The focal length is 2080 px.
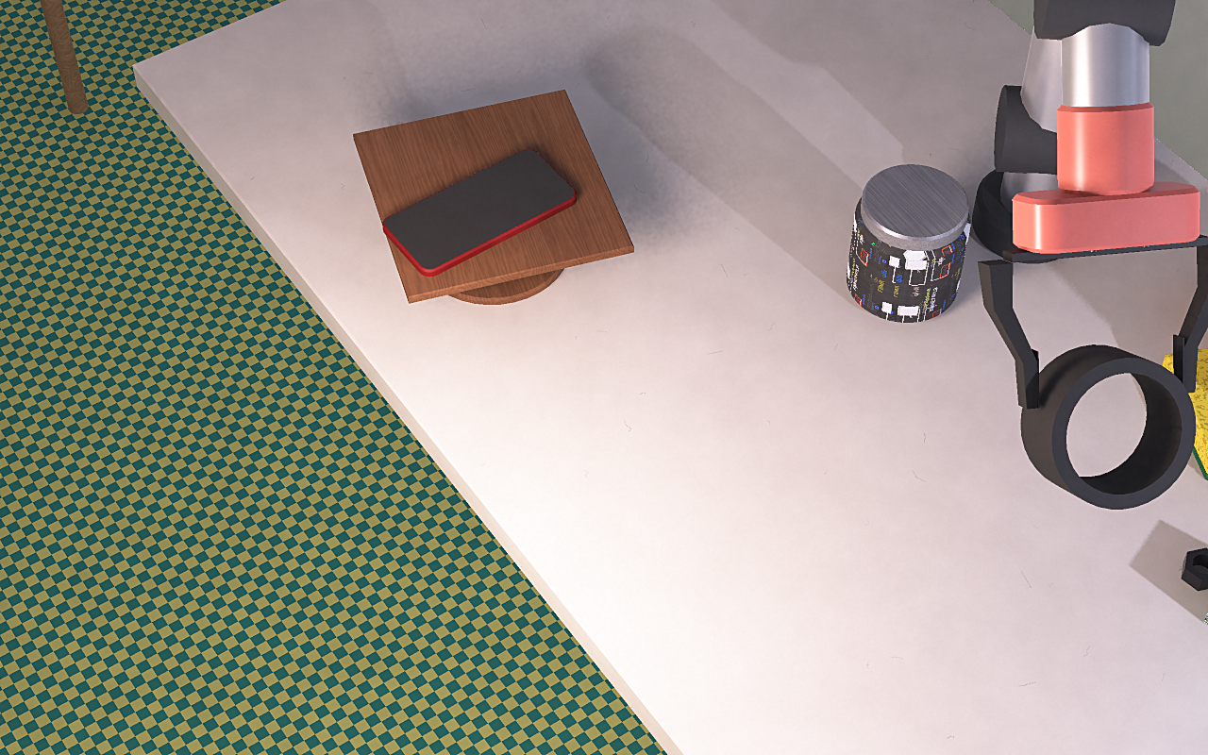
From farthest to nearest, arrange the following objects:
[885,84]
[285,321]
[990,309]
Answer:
1. [285,321]
2. [885,84]
3. [990,309]

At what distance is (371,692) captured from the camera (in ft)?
7.794

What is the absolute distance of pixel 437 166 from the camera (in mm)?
1655

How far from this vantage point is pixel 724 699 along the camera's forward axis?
1.427 metres

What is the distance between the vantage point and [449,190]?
162.7cm

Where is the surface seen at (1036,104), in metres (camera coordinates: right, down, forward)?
(0.329, -0.208, 1.584)

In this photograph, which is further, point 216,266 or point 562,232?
point 216,266

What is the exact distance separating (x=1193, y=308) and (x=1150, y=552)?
0.886ft

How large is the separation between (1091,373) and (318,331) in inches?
63.12

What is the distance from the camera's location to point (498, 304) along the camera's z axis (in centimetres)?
165.3

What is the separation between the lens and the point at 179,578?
8.117 ft

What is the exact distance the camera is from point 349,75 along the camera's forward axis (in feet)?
5.987

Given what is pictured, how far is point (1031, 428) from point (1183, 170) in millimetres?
549

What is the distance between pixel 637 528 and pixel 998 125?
0.441 metres

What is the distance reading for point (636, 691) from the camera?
1.432 m

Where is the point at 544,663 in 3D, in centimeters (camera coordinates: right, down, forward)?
(-6.9, 33.0, 240.0)

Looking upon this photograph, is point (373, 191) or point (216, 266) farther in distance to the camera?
point (216, 266)

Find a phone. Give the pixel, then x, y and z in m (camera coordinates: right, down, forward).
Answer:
(478,212), at (-0.097, -0.127, 1.612)
